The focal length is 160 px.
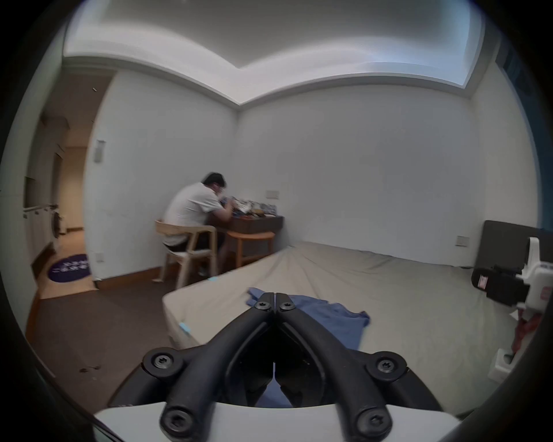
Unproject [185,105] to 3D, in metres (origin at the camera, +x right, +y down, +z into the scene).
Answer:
(-1.096, -1.395, 1.436)

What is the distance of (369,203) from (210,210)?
1.463m

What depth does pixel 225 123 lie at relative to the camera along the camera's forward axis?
2.020 meters

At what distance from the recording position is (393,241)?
129.6 centimetres

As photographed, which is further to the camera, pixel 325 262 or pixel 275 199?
pixel 275 199

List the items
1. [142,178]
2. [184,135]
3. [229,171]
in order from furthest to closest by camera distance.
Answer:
[229,171] > [184,135] > [142,178]

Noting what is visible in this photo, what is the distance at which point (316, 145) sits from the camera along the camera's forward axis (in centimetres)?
162.0

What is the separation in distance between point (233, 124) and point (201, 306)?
243.7 centimetres

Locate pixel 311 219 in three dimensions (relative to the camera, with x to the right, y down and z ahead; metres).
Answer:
(0.367, -0.023, 1.720)

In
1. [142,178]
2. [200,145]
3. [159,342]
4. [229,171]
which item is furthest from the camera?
[229,171]

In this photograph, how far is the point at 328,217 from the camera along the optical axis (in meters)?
1.622

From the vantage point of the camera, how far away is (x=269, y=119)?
1892 mm

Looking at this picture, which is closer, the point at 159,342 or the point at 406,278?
the point at 159,342

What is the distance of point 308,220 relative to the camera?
1741 mm

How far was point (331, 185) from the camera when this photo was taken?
1.584m

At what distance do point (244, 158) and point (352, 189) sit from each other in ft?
4.792

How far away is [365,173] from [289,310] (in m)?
1.644

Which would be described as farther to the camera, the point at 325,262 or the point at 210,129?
the point at 210,129

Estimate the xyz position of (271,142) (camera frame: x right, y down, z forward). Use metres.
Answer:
(-0.069, -1.004, 1.904)

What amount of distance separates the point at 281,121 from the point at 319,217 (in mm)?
1277

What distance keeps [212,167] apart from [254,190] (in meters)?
0.660

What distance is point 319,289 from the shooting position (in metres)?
0.769

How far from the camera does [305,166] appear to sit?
5.610 feet
